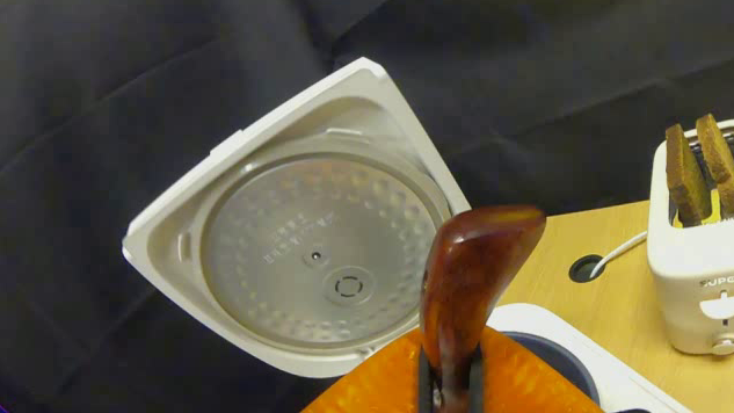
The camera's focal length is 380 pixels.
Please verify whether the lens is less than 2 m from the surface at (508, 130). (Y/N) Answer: Y
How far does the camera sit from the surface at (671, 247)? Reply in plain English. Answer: The surface at (671, 247) sits 0.219 m from the camera.
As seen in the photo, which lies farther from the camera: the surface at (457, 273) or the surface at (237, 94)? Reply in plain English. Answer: Seen from the camera, of the surface at (457, 273) and the surface at (237, 94) the further one is the surface at (237, 94).
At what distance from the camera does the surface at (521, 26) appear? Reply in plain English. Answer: The photo places the surface at (521, 26) at a depth of 0.584 m.
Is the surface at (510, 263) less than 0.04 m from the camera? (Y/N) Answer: N
